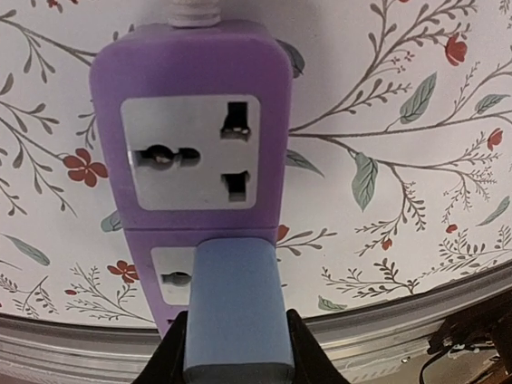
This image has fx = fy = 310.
**What's the left-right and up-down distance between where the gripper is pointing and the purple socket block seen at (234, 57)? (Unit: cm) No need to be exact.**
left by 0 cm / up by 8 cm

